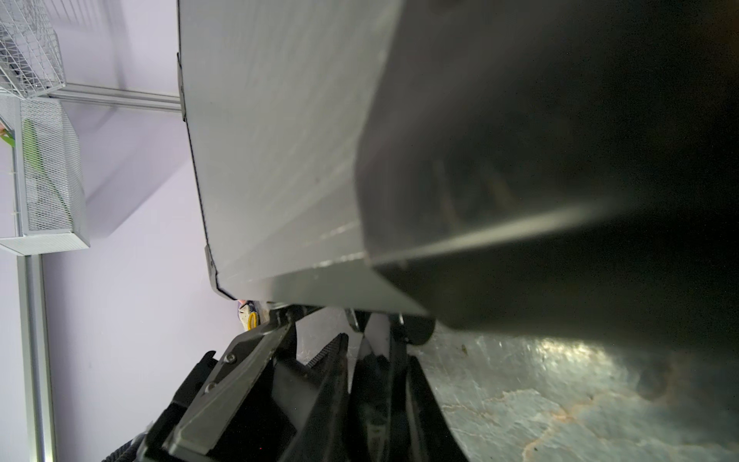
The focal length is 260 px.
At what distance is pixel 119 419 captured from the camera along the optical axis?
0.58m

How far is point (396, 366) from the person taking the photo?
80 mm

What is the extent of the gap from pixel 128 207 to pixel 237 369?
77.5 centimetres

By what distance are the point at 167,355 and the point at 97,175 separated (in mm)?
458

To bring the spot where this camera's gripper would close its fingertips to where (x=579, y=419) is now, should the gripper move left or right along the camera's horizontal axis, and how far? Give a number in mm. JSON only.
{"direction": "right", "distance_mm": 82}

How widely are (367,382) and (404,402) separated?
1.3 cm

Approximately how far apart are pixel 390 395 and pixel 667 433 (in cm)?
9.3

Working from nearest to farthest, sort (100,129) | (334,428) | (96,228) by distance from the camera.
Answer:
(334,428) < (96,228) < (100,129)

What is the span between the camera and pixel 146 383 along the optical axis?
24.15 inches

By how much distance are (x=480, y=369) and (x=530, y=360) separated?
29mm

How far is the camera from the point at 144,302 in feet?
2.11

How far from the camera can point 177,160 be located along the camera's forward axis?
29.36 inches

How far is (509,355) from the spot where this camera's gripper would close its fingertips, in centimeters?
7.1

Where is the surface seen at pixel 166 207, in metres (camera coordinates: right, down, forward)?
(-0.564, -0.045, 0.709)

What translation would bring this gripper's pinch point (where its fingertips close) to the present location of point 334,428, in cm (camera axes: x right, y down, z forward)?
(-1.0, -0.4, -3.1)

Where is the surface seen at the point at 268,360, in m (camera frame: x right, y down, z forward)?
(-0.057, 0.071, 0.144)

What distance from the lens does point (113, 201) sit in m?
0.66

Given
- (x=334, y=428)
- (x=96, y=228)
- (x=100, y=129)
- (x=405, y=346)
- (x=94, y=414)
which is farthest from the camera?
(x=100, y=129)

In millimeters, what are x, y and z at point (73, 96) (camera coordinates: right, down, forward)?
(-751, -301, 650)

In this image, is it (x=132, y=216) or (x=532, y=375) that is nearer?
(x=532, y=375)

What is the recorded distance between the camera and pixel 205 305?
704 mm

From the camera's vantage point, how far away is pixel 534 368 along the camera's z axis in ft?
0.38

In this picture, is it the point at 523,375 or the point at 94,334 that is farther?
the point at 94,334

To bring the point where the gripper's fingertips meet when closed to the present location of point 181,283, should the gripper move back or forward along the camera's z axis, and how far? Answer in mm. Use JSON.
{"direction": "forward", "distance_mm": 593}

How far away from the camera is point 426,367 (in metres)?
0.17

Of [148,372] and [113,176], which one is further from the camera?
[113,176]
